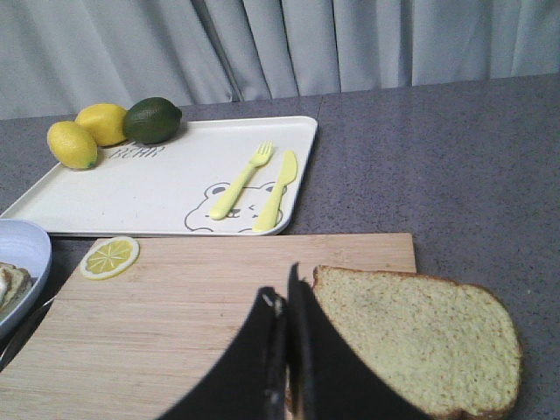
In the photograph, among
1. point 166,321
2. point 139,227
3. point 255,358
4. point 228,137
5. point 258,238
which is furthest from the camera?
point 228,137

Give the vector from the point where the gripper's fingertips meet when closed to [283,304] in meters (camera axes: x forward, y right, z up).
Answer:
(-0.017, -0.001, 0.008)

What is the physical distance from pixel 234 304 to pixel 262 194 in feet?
0.58

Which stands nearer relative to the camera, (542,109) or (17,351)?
(17,351)

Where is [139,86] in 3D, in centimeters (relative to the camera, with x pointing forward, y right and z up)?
(78.7, -25.0, 20.6)

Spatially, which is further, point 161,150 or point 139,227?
point 161,150

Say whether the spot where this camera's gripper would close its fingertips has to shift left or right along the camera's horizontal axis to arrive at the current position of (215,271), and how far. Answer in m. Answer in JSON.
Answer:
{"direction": "left", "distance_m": 0.060}

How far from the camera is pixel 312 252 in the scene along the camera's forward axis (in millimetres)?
399

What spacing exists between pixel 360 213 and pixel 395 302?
15.3 centimetres

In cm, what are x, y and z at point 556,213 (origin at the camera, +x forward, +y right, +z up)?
(41.2, 26.5, -1.2)

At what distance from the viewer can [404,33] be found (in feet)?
2.16

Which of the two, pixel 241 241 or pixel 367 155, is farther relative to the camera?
pixel 367 155

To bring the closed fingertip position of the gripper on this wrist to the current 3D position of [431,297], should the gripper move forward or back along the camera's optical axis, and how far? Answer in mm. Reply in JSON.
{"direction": "forward", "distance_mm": 199}

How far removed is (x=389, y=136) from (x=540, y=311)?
302 millimetres

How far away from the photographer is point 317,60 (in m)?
0.69

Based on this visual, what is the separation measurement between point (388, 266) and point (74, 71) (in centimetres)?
69.1

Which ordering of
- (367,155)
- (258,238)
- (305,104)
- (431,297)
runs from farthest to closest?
(305,104) > (367,155) > (258,238) > (431,297)

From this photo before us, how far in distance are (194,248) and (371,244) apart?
0.567 feet

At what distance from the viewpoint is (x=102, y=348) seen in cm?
35.1

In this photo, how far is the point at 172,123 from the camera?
25.46 inches

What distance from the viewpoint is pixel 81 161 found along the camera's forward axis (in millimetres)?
620

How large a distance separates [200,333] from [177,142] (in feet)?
1.25

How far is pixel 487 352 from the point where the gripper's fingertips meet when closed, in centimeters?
21.8

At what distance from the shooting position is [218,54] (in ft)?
2.34

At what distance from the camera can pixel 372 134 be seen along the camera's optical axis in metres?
0.59

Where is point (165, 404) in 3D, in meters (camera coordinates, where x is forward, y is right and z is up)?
(0.302, -0.077, -0.142)

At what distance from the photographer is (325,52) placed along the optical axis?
2.242ft
